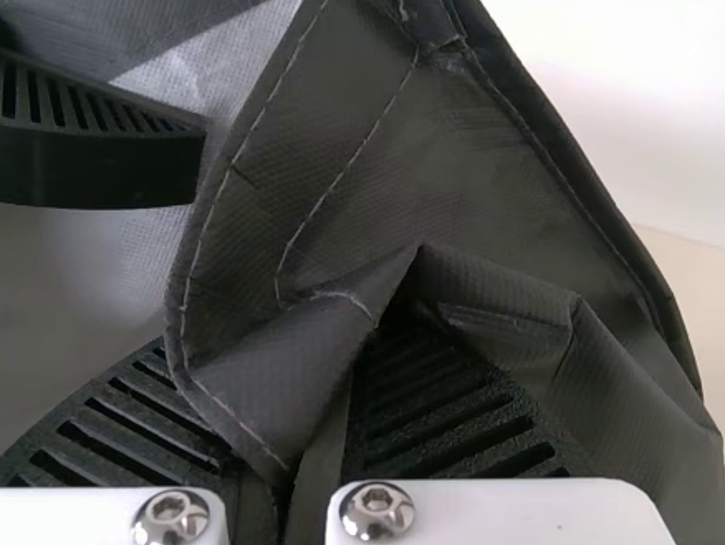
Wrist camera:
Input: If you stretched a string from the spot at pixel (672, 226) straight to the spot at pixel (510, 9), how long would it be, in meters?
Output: 0.199 meters
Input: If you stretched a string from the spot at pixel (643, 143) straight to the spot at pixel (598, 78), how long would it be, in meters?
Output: 0.055 meters
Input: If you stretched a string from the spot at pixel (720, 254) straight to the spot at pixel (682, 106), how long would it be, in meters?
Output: 0.129 meters
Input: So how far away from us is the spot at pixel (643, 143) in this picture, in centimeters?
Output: Looks like 42.1 centimeters.
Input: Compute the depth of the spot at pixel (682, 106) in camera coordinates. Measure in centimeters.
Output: I'd estimate 38.1 centimeters.
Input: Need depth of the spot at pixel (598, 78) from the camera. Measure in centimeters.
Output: Estimated at 39.9 centimeters.
